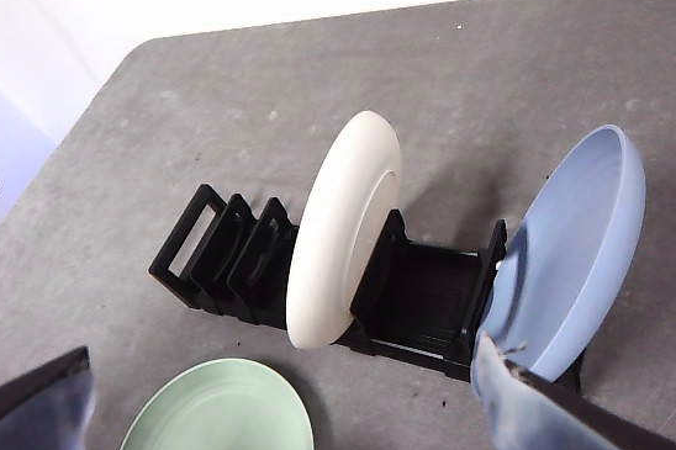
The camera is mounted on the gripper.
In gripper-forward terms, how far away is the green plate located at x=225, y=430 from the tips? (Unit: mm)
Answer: Projected onto the approach axis, the distance from the fingertips to the green plate comes to 310 millimeters.
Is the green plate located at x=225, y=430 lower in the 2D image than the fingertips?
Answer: Yes.
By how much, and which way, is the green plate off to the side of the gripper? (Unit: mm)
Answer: The horizontal offset in the image from the tool tip to the green plate is 61 millimeters left.
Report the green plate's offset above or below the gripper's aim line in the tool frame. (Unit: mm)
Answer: Aligning the fingers with the green plate, as seen in the wrist camera, takes a vertical move of 268 millimeters down.
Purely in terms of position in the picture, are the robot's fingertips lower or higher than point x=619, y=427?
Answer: The robot's fingertips are higher in the picture.
